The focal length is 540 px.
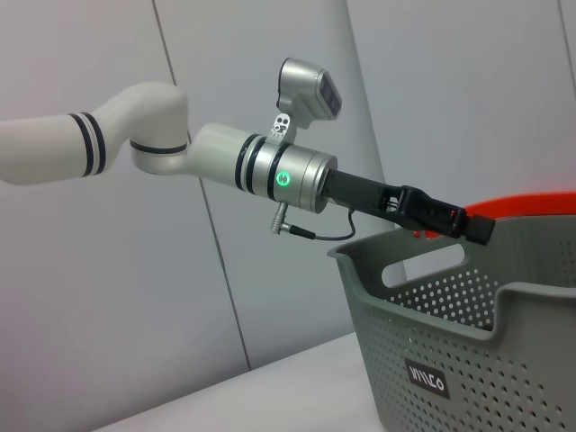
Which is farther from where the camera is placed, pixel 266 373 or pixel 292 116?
pixel 266 373

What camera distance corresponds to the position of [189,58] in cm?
83.5

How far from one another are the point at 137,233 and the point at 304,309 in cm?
29.8

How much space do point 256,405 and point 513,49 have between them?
533 millimetres

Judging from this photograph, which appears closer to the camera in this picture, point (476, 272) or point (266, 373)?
point (476, 272)

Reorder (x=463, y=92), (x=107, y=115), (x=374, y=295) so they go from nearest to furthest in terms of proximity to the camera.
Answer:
(x=107, y=115)
(x=374, y=295)
(x=463, y=92)

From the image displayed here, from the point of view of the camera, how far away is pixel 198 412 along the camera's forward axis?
733 mm

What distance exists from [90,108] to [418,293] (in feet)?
1.733

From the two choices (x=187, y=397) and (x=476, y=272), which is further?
(x=187, y=397)

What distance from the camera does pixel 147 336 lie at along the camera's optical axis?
831 mm

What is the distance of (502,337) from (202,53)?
0.658m

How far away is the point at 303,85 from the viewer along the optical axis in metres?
0.512

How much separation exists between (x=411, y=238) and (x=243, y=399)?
12.60 inches

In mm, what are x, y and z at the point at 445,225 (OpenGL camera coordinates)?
(132, -7, -478)

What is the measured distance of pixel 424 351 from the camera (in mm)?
425

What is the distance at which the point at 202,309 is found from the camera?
856 millimetres

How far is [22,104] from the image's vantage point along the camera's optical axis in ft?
2.514

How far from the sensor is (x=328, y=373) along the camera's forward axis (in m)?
0.756

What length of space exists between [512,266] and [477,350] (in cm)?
31.6

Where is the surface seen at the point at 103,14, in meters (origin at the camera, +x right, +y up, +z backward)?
(-0.275, 0.292, -0.793)

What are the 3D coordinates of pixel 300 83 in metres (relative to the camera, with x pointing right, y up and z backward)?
(0.006, 0.126, -0.512)

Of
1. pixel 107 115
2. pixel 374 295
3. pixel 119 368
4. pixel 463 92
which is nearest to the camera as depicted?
pixel 107 115

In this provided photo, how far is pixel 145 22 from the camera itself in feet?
2.665
